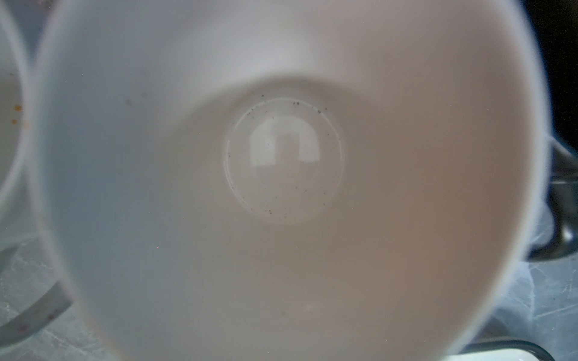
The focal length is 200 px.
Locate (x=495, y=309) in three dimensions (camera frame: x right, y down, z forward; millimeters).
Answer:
(180, 104, 170)

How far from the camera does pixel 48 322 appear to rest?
15.4cm

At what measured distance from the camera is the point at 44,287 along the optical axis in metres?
0.154

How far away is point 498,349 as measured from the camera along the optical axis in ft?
0.504

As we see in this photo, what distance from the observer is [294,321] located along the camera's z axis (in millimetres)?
71

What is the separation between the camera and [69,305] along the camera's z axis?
15.5 centimetres

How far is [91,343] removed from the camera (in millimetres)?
157

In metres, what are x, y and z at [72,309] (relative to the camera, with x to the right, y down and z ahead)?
(-0.161, 0.096, 0.155)

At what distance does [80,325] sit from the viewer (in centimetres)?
15.6

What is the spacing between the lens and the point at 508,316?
0.171m

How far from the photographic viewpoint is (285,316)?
7.3 cm
